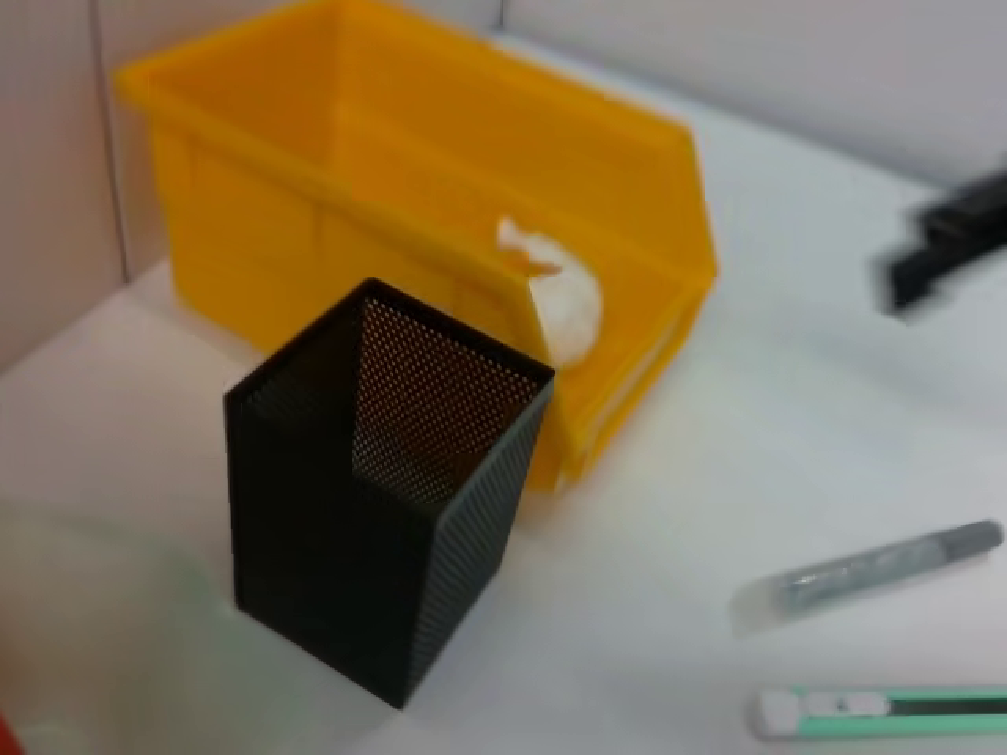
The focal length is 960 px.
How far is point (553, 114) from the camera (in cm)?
42.5
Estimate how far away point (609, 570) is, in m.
0.387
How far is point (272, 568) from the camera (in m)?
0.318
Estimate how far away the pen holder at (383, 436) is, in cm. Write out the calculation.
True size ≈ 12.9 cm
Opposite edges: (270, 626), (462, 324)
Size in pixels = √((462 - 270)² + (626 - 324)²) = 358 px
Distance from the camera = focal length · true size / size in pixels = 960 · 12.9 / 358 = 34.6 cm
